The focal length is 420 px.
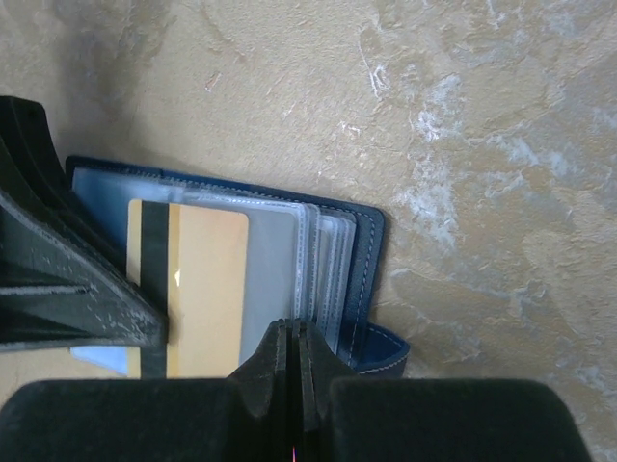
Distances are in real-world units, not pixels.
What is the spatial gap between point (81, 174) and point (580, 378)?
0.211 m

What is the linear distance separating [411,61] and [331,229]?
0.205ft

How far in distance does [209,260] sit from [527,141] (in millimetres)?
119

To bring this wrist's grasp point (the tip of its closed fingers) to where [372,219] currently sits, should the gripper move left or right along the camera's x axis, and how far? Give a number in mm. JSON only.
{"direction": "right", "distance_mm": 27}

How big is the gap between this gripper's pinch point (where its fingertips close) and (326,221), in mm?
33

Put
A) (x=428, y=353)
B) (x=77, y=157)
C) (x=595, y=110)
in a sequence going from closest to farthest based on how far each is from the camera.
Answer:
(x=595, y=110), (x=428, y=353), (x=77, y=157)

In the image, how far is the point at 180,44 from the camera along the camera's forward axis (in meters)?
0.181

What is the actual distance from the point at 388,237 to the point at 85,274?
0.116 metres

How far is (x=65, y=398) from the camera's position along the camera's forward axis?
0.108 ft

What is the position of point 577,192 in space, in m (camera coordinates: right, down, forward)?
(0.079, -0.011, 0.124)

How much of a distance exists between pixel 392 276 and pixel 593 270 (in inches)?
2.38

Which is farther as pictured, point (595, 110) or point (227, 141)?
point (227, 141)

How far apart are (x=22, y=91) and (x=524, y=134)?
0.839ft

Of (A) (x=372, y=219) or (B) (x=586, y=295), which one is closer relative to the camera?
(B) (x=586, y=295)

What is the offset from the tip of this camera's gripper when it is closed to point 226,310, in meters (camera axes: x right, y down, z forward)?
(-0.028, 0.003, 0.017)

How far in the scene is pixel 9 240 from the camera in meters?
0.159

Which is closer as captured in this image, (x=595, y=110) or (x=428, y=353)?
(x=595, y=110)

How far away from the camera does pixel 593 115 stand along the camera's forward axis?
0.120m

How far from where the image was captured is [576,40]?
120 millimetres

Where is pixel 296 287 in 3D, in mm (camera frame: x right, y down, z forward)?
(-4, 20, 152)

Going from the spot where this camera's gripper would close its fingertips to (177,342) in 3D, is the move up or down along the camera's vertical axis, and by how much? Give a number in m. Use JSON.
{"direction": "down", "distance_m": 0.019}

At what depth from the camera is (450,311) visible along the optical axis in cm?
14.3

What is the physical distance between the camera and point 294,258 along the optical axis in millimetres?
151

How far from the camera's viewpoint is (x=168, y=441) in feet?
0.101

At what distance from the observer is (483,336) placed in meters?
0.139

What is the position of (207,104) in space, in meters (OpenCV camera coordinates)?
(-0.043, -0.054, 0.178)

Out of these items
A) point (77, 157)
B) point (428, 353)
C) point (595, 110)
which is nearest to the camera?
point (595, 110)
